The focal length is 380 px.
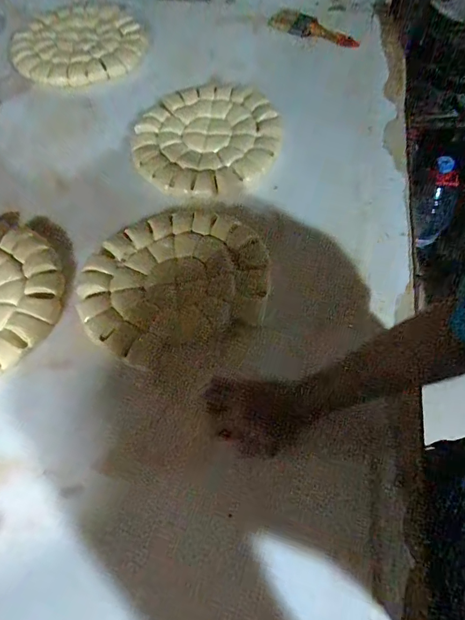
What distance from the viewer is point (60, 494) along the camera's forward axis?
1.583 feet

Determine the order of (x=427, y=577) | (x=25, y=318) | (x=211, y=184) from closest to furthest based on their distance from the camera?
(x=427, y=577), (x=25, y=318), (x=211, y=184)

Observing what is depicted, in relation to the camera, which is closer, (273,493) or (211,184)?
(273,493)

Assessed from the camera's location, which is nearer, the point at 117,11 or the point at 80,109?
the point at 80,109

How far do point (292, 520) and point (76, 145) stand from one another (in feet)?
2.681

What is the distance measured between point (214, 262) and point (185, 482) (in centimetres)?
32.2

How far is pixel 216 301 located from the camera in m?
0.592

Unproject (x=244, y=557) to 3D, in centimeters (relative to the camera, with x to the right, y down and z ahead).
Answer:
(1.5, 29.8, 45.5)

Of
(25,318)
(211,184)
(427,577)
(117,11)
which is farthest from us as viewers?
(117,11)

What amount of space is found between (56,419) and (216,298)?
0.932 feet

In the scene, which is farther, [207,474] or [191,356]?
[191,356]

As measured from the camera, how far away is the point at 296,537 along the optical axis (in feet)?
1.513

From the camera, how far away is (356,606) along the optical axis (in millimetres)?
425

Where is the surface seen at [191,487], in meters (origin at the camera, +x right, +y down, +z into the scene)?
(-0.052, 0.224, 0.481)

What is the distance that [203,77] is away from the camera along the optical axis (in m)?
1.084

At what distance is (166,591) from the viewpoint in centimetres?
43.7

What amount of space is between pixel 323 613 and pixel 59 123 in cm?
96.4

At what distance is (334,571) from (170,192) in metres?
0.631

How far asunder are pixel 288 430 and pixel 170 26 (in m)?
1.078

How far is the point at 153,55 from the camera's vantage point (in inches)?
45.43

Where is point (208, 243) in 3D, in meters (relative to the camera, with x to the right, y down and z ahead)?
(-0.039, -0.108, 0.627)

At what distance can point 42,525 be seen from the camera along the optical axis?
471 mm

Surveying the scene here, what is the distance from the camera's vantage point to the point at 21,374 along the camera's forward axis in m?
0.546
